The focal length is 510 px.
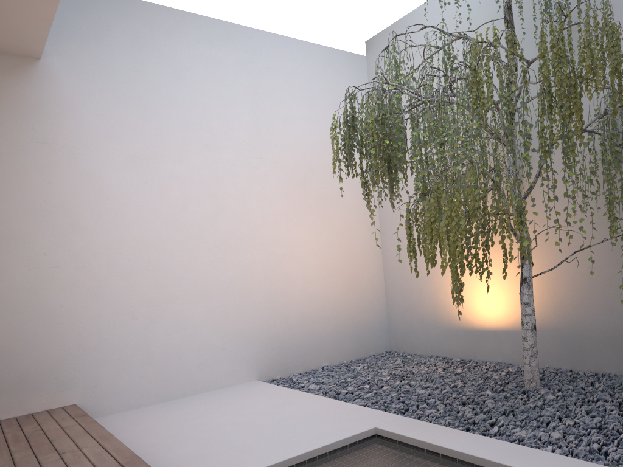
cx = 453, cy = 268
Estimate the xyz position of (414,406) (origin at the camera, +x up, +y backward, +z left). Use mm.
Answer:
(-901, -3328, 253)

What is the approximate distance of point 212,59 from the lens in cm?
442

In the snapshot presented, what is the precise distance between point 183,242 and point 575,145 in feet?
10.7

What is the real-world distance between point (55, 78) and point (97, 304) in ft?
5.40

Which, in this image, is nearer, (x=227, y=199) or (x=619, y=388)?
(x=619, y=388)

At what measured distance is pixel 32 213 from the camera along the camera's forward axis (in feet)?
11.6

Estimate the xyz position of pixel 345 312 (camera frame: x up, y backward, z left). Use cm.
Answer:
(-46, -524, 112)

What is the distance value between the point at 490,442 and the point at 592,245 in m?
1.51

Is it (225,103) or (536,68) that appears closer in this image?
(536,68)

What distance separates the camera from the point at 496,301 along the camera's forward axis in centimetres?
445

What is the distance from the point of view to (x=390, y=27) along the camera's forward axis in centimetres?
523

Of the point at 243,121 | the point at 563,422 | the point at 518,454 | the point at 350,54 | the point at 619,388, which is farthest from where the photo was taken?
the point at 350,54

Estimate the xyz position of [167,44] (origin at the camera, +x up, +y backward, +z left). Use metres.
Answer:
(1.83, -4.18, 2.39)

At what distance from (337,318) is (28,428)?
2.54 meters

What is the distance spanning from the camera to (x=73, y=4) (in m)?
3.75

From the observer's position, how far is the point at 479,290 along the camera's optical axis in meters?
4.58

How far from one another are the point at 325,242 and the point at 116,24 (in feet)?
7.92

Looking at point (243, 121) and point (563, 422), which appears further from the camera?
point (243, 121)

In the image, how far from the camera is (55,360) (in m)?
3.59

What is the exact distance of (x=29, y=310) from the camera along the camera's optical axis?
3507 millimetres

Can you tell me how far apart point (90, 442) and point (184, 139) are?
2.56 m

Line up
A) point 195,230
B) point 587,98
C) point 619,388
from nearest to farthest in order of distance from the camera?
point 619,388 < point 587,98 < point 195,230

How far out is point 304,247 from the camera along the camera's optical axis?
4.95 meters
